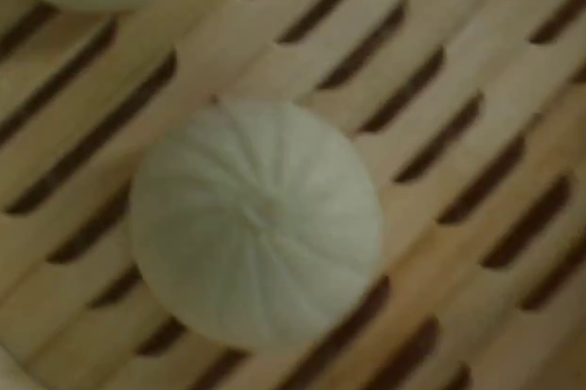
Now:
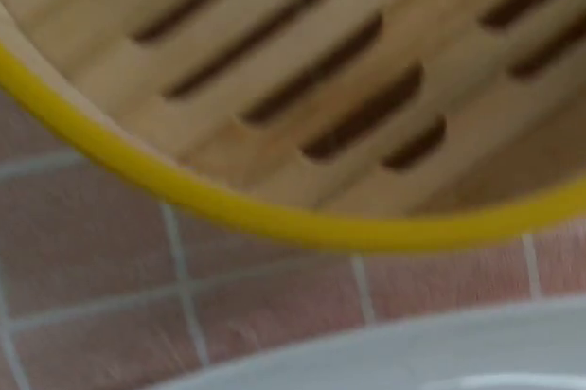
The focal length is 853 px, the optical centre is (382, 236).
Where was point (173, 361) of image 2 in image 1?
out of view
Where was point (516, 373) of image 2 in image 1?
out of view
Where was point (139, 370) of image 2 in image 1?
out of view
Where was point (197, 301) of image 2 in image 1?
out of view
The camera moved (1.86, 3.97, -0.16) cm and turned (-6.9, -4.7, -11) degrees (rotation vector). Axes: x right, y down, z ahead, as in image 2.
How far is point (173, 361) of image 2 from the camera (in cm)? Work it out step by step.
In image 1: out of view, so can't triangulate
Depth ≈ 23.5 cm
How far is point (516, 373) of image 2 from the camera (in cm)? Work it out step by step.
In image 1: out of view, so can't triangulate
Depth ≈ 22.2 cm
